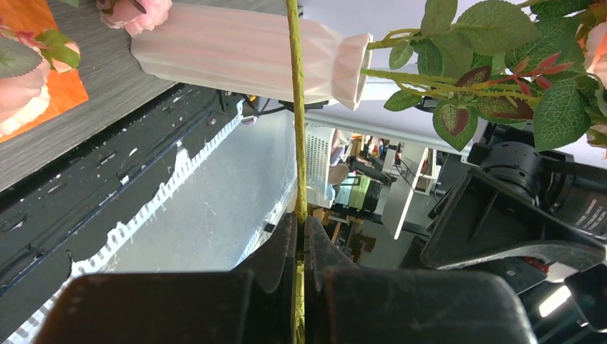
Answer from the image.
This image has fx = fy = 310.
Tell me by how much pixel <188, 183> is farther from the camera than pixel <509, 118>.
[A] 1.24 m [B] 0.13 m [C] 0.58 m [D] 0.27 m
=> D
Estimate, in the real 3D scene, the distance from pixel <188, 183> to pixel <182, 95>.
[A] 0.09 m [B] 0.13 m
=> B
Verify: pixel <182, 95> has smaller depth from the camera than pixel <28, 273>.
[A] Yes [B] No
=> B
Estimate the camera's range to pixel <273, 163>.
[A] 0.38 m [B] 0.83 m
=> B
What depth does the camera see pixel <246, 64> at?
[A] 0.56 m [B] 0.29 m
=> B
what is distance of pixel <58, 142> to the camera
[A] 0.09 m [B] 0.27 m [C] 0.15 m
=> B
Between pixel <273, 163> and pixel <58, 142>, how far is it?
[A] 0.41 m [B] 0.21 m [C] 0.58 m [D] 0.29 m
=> C
